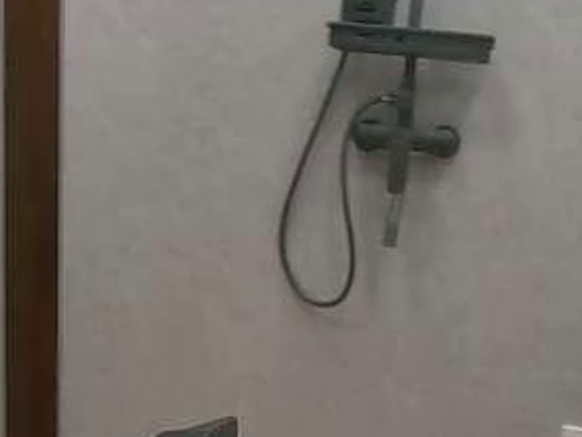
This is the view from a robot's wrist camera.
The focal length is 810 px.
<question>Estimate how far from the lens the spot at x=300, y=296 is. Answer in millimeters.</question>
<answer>~1552mm.</answer>
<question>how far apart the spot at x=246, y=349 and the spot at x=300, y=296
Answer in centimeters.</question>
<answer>~15.5cm.</answer>
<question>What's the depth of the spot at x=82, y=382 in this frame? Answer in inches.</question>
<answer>~66.1in.</answer>
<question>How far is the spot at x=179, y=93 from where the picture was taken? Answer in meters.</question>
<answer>~1.551m.</answer>
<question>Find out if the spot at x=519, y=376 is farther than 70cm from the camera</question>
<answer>Yes.</answer>
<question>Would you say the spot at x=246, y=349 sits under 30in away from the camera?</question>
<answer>No.</answer>
